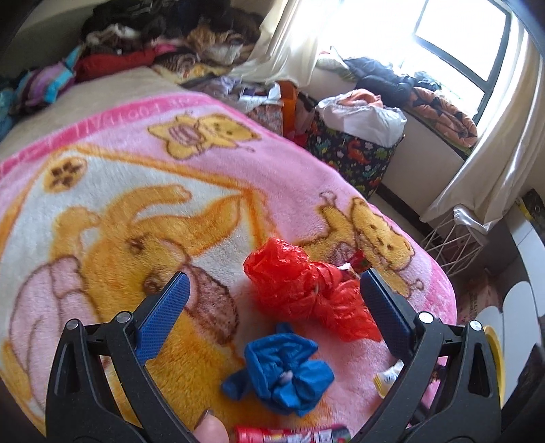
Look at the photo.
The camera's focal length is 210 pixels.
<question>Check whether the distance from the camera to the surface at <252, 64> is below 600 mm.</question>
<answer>no</answer>
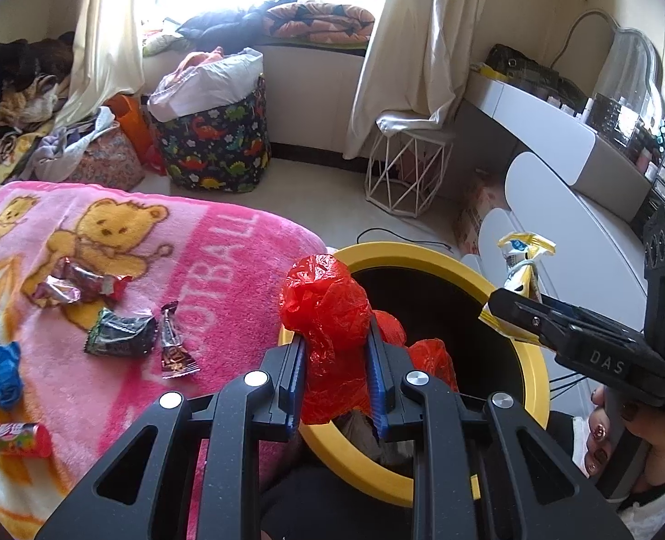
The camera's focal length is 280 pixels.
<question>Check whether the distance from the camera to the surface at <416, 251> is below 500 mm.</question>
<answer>yes</answer>
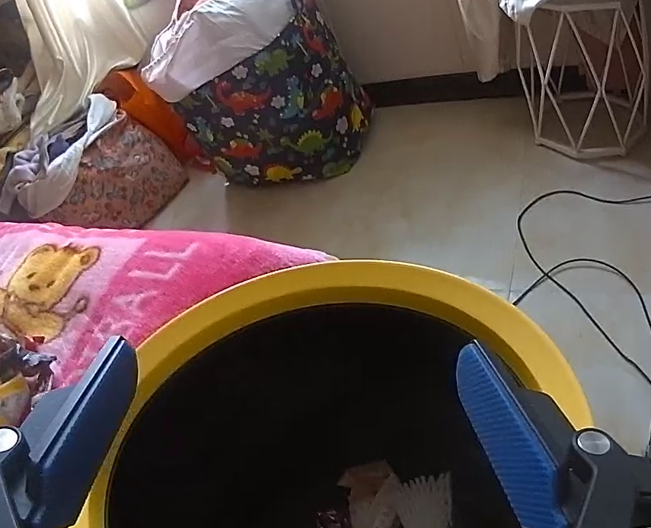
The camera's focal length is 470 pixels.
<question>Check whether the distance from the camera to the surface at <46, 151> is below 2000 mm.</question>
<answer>yes</answer>
